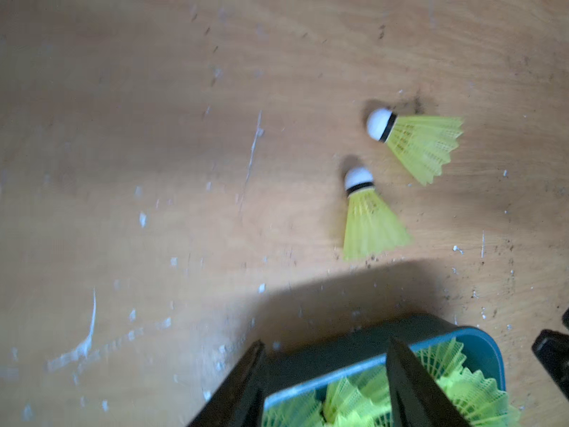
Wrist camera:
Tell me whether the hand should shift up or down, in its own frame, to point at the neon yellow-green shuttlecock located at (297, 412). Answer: The gripper should go down.
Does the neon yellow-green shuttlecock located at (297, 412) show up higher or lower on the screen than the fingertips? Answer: In the frame, the neon yellow-green shuttlecock located at (297, 412) appears lower than the fingertips.
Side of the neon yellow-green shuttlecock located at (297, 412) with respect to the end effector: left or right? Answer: I'd say left.
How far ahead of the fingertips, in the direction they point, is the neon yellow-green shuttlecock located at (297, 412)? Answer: Around 4.6cm forward.
